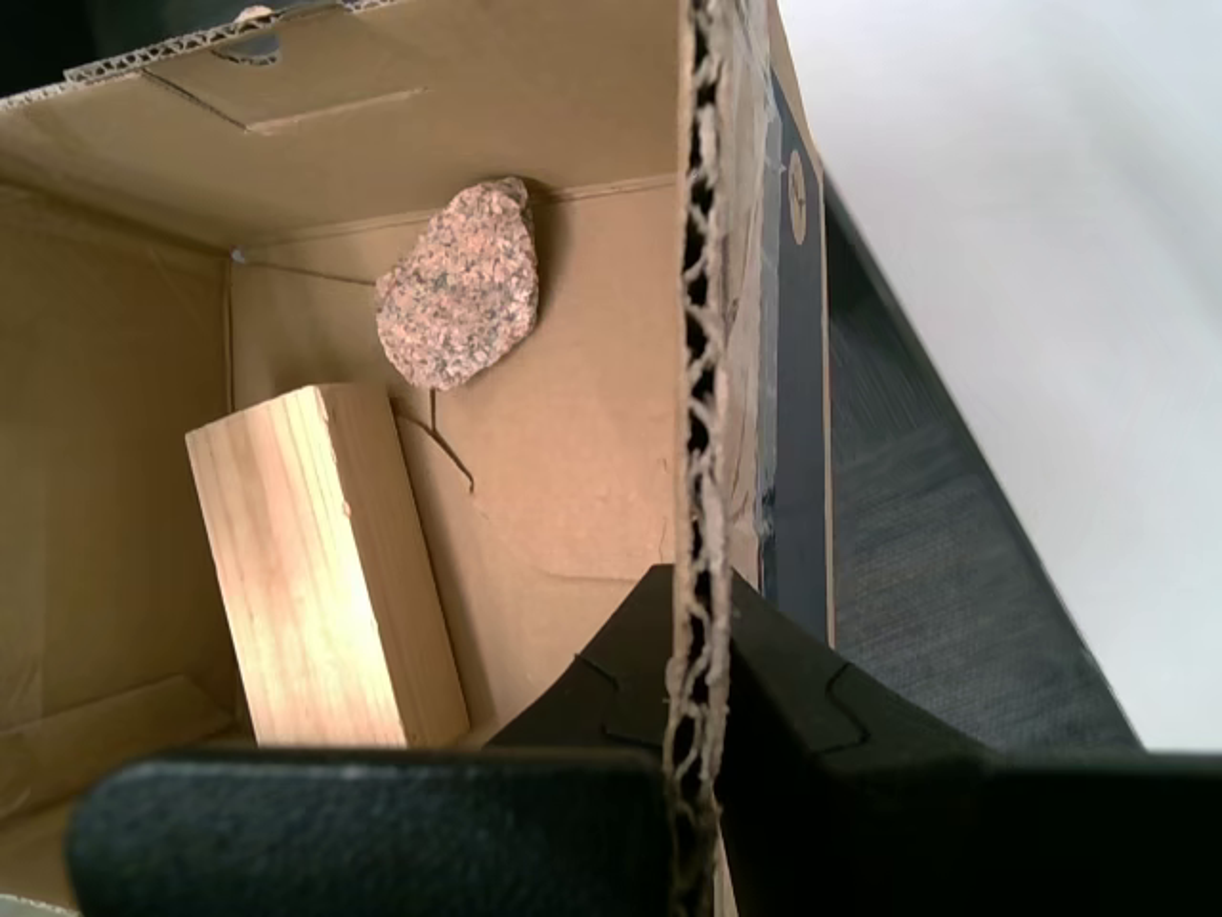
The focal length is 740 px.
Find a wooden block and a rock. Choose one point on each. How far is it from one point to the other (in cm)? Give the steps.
Wooden block: at (319, 554), depth ≈ 22.8 cm
Rock: at (461, 300), depth ≈ 23.0 cm
Offset across the image ≈ 9.0 cm
Depth offset = 23.0 − 22.8 = 0.2 cm
Distance = √(offset across the image² + depth offset²) = √(9.0² + 0.2²) = 9.0 cm
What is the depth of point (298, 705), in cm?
23.6
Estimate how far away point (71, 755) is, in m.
0.217
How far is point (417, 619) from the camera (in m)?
0.239
